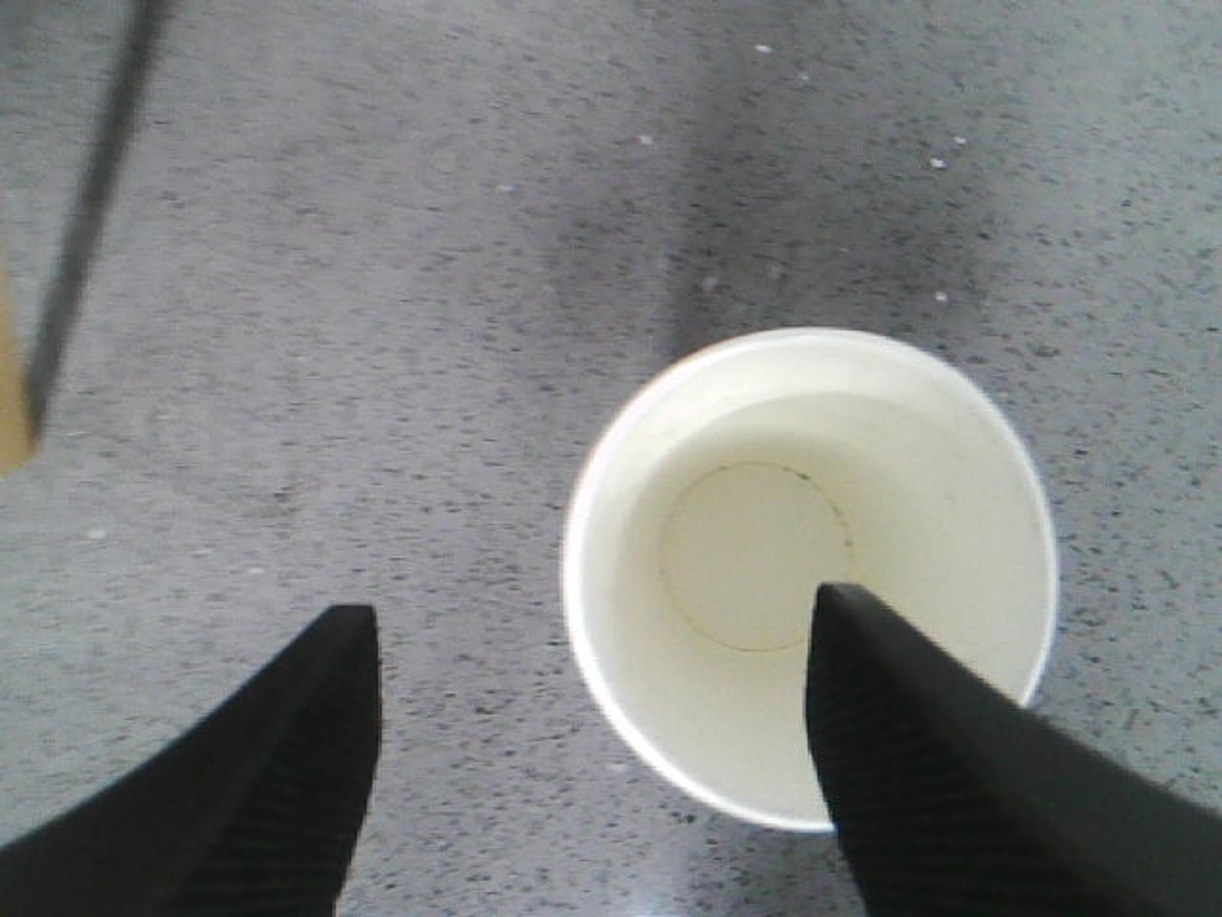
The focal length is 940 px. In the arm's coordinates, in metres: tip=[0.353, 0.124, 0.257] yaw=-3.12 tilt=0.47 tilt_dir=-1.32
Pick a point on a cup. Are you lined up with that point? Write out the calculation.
Cup: pixel (791, 459)
Where the gripper would land: (625, 592)
Gap right in the image ≈ 0.043 m
Gap up in the image ≈ 0.031 m
Image right, in the arm's axes = (cos(yaw), sin(yaw)) = (cos(-3.12), sin(-3.12)) = (-1.000, -0.022)
Image up, in the arm's axes = (-sin(yaw), cos(yaw)) = (0.022, -1.000)
Move = gap right * image right + gap up * image up = 0.043 * (-1.000, -0.022) + 0.031 * (0.022, -1.000) = (-0.042, -0.032) m
New position = tip + move = (0.353, 0.124) + (-0.042, -0.032) = (0.311, 0.092) m
Length of the move = sqrt((-0.042)^2 + (-0.032)^2) = 0.053 m
Lined up (within 0.02 m)? 0.053 >= 0.02, so no
